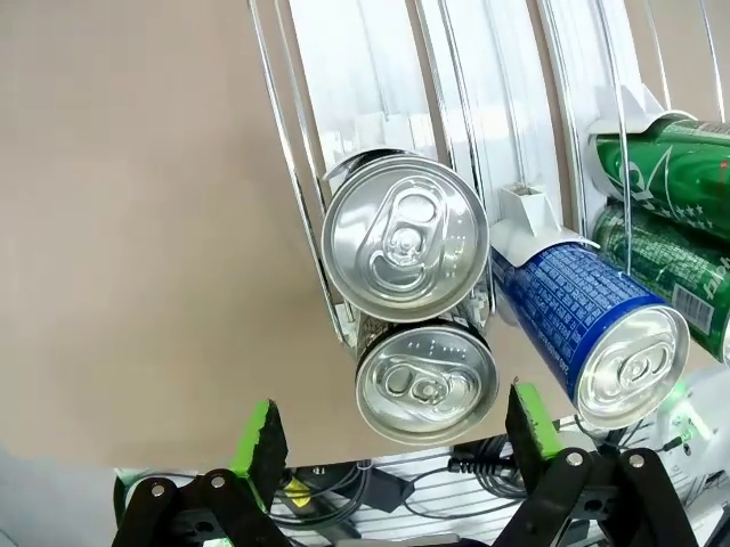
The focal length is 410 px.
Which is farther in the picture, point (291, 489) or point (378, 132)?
point (291, 489)

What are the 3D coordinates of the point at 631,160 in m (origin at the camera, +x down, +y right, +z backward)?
(-0.060, 0.137, -0.175)

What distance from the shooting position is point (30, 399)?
30.8cm

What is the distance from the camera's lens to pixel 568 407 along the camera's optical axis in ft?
0.981

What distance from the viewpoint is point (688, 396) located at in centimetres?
45.4

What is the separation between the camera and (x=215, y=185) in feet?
0.788

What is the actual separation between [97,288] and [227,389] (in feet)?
0.413

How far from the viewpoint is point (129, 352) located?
0.930 ft

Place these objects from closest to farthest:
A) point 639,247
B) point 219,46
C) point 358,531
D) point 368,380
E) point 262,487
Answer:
point 262,487 < point 368,380 < point 639,247 < point 219,46 < point 358,531

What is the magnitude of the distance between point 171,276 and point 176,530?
20.5cm

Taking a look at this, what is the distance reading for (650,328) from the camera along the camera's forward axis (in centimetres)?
11.6

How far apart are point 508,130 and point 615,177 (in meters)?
0.068

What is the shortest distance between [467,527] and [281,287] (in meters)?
0.526

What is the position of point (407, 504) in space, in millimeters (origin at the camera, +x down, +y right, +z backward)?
(322, 62, -525)

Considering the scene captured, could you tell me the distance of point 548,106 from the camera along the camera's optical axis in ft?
0.710

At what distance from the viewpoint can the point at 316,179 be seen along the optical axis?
237 mm

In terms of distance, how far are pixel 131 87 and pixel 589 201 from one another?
30.2 centimetres

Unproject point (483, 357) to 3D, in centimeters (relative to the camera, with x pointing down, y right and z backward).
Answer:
(2.8, 4.2, -13.9)

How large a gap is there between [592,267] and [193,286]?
0.779 feet

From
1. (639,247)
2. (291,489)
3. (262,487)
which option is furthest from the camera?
(291,489)

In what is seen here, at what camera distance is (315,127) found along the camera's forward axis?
0.228m

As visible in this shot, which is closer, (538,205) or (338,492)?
(538,205)
